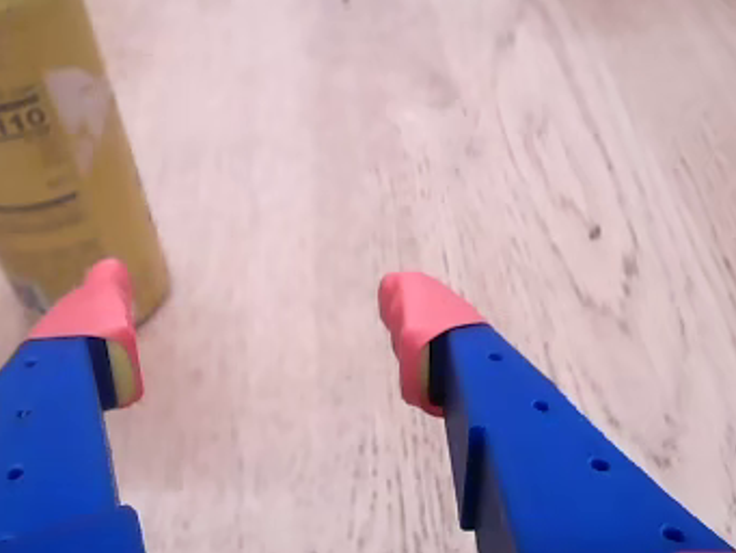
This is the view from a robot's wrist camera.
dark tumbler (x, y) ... No dark tumbler in this image
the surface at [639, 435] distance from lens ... 223 mm
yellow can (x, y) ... [16, 102]
